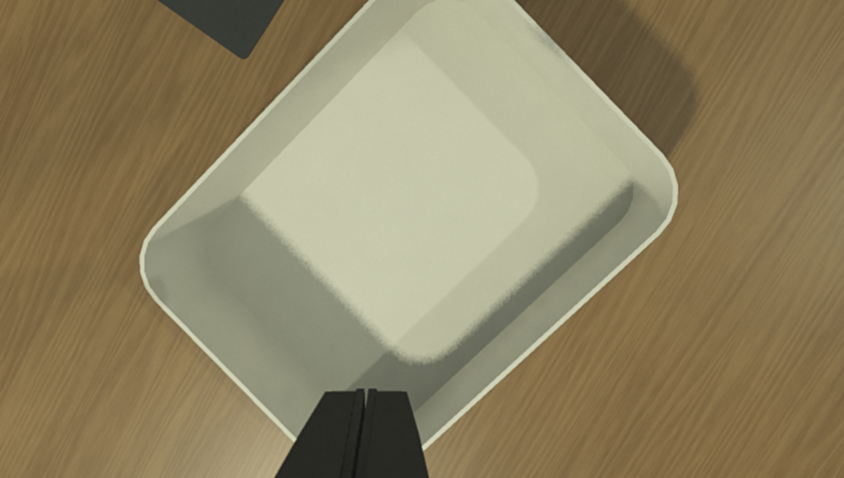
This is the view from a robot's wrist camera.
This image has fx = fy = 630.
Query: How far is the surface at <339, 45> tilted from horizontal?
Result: approximately 89°
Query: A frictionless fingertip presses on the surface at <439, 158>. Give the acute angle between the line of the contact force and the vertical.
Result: approximately 0°
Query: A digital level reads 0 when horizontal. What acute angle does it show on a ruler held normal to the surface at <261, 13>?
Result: approximately 90°
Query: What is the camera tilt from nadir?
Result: approximately 7°
